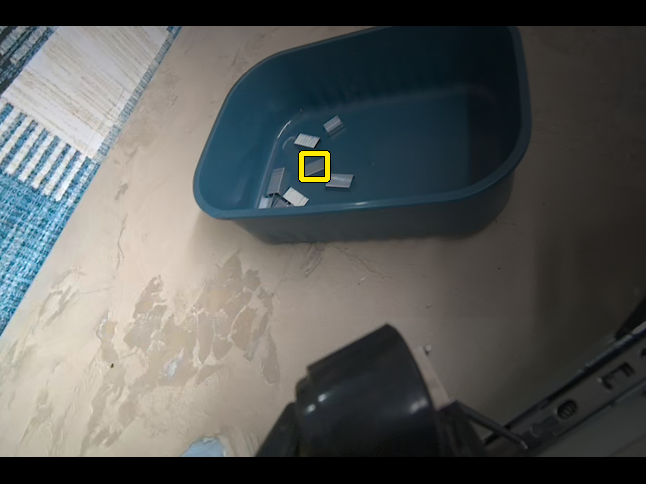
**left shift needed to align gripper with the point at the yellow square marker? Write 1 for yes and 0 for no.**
1

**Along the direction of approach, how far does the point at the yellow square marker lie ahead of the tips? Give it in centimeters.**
25.1

